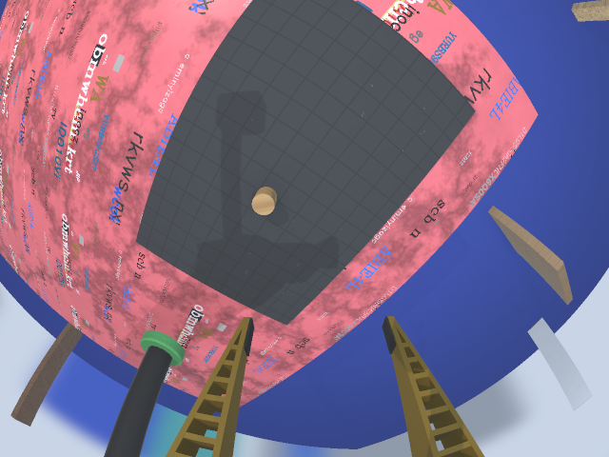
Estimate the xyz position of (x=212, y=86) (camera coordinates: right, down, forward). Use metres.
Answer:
(-0.085, -0.132, 0.190)

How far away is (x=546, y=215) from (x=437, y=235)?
1913 mm

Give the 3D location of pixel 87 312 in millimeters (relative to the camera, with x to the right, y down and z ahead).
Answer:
(-472, 183, 361)

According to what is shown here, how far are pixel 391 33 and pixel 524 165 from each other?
1.58 m

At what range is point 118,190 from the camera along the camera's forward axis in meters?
0.24

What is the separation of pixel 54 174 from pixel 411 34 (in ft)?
1.60

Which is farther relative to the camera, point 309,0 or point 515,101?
point 515,101

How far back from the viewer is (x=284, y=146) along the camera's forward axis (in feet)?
0.72

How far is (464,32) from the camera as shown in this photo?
0.15 m

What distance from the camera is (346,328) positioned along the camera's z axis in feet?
1.11

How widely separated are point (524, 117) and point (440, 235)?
0.19 metres

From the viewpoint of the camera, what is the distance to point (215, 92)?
0.19 meters

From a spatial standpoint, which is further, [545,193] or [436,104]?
[545,193]

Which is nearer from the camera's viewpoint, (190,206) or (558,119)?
(190,206)

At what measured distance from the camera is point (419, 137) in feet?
0.69

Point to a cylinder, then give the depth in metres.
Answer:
(265, 201), 0.222 metres

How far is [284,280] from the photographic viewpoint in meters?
0.29

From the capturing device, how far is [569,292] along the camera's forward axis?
2.423 ft
